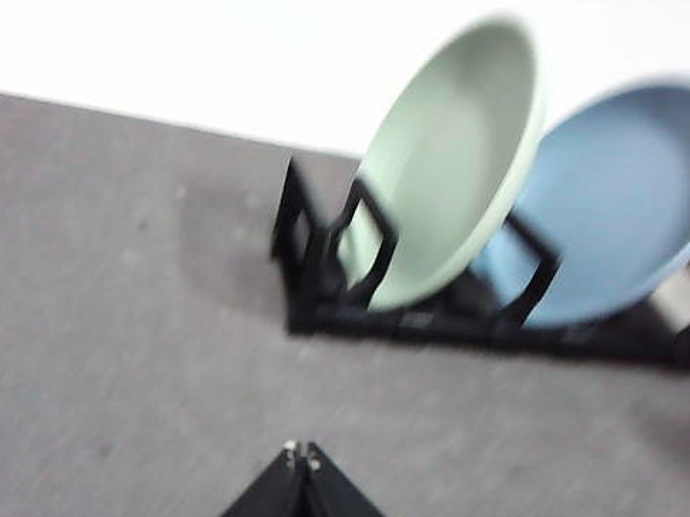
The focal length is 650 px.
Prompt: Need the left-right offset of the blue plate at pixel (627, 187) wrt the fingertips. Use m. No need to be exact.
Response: 0.24 metres right

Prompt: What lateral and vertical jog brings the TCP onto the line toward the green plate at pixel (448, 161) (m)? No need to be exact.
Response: 0.10 metres right, then 0.03 metres up

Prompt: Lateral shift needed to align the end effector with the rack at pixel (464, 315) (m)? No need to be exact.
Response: 0.12 metres right

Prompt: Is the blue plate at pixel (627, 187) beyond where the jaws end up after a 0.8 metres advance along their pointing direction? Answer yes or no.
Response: No

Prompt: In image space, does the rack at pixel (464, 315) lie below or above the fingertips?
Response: Above

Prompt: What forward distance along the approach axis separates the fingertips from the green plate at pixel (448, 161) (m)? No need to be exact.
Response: 0.35 metres

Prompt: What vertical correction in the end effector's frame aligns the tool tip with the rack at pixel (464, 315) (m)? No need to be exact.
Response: 0.08 metres down

